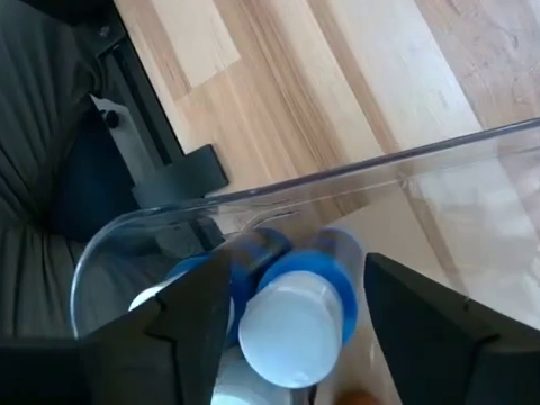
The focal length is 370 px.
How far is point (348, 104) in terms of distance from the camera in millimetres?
185

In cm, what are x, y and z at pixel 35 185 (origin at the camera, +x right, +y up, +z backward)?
(-36.1, 2.7, -55.4)

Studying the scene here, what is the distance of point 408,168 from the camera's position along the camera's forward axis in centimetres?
17.9

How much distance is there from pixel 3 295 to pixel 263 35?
54.0 cm

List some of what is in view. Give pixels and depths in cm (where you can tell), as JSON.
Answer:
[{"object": "white cap", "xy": [291, 321], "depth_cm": 9.3}, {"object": "clear bin", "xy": [433, 158]}]

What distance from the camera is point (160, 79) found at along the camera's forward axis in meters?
0.211

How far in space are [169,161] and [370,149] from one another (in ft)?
0.370

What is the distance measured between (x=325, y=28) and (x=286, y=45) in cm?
2.1

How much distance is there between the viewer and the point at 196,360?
0.071 m

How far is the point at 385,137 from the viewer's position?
0.181 m

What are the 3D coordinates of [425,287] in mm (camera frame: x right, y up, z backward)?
(34, -19, -81)

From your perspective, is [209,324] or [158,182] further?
[158,182]

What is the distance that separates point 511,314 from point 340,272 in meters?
0.114

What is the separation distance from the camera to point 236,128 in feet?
0.658

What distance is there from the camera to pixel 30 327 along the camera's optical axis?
0.510 m

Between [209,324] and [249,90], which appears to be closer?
[209,324]

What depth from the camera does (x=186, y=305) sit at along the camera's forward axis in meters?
0.071

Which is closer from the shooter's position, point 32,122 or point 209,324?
point 209,324
